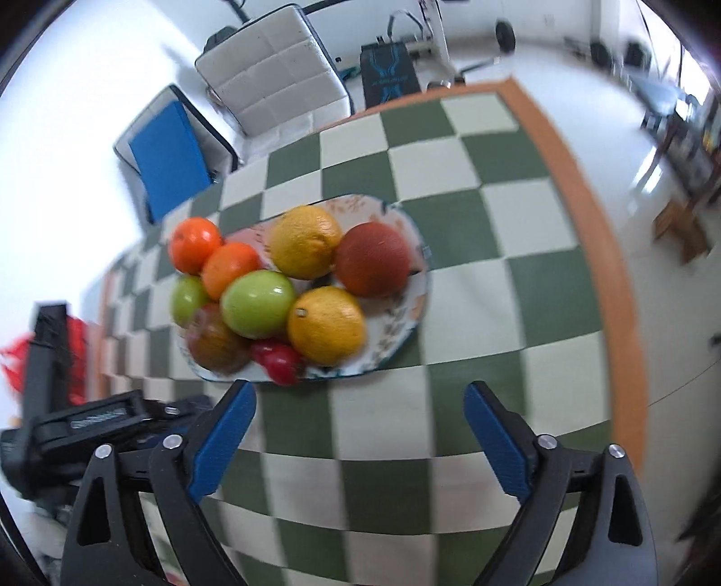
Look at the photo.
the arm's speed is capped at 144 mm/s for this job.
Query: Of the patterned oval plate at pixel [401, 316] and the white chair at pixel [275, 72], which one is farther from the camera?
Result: white chair
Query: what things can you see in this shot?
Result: fruit, a plate, a checkered table, chairs, gripper fingers, another robot arm or gripper
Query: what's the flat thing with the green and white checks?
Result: a checkered tabletop
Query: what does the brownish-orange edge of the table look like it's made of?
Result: wood, by the look of it
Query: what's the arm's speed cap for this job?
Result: the arm's speed is capped at 144 mm/s.
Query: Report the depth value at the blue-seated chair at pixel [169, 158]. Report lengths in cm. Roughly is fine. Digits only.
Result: 69
